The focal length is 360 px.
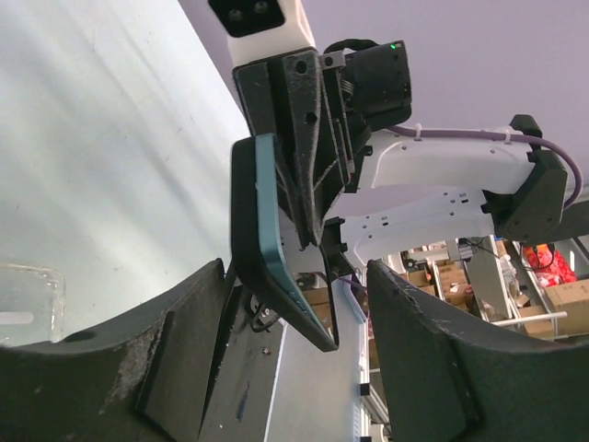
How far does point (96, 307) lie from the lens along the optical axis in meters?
0.306

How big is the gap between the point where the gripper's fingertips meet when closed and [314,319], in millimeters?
49

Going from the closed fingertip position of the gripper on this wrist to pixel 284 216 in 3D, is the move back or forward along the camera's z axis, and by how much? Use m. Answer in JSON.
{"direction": "forward", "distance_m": 0.071}

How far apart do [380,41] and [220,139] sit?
334 mm

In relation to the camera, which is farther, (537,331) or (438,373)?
(537,331)

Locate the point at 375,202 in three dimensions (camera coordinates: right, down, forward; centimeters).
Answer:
(18.7, -5.2, 86.0)

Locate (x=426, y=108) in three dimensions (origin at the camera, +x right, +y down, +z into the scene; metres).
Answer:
(0.247, -0.221, 0.685)

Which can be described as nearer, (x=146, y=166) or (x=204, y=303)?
(x=204, y=303)

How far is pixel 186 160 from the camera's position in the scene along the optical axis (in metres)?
0.480

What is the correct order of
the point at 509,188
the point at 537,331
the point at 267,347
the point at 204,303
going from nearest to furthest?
the point at 204,303, the point at 509,188, the point at 267,347, the point at 537,331

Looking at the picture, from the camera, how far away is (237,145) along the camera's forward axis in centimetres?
16.0

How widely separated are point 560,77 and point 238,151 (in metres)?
0.699

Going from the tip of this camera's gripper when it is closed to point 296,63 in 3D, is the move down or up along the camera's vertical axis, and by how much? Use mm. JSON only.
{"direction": "up", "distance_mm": 120}

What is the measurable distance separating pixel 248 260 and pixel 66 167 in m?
0.268

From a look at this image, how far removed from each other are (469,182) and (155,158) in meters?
0.359

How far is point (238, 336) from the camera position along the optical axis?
1.559 feet

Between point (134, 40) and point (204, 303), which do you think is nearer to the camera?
point (204, 303)

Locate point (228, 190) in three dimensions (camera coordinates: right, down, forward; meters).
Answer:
(-0.108, -0.052, 0.562)

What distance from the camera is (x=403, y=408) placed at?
96mm

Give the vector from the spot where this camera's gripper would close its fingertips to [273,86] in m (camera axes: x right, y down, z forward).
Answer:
(-0.014, -0.109, 0.089)

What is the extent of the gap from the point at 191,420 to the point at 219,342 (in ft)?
1.166

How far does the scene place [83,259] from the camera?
1.008 ft

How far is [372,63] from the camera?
301 mm

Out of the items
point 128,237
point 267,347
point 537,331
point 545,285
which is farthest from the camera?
point 545,285

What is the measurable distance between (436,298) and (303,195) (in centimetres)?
13.6

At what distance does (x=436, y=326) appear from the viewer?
0.258 ft

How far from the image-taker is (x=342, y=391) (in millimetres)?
750
